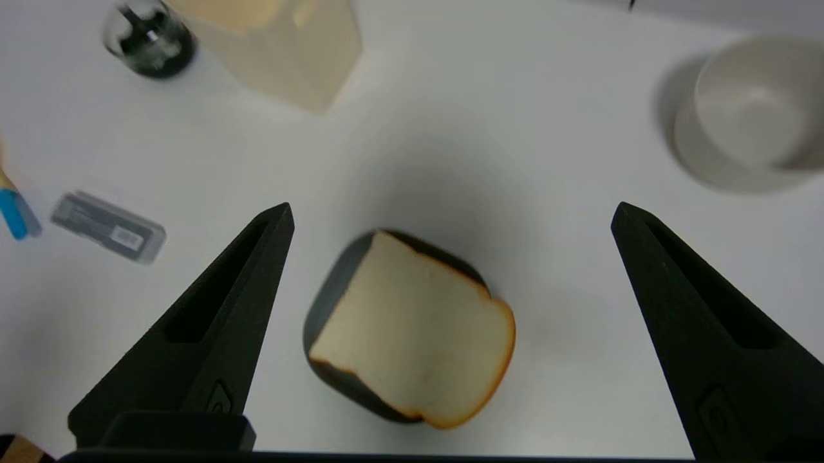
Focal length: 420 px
Which one is more distant from the lens: the bread or the bowl? The bowl.
Hey, how wide's the bread in inches? Approx. 5.0 inches.
Can you estimate how far the bowl at (747,109) is from the bread at (412,334) in inches? Approx. 13.0 inches.
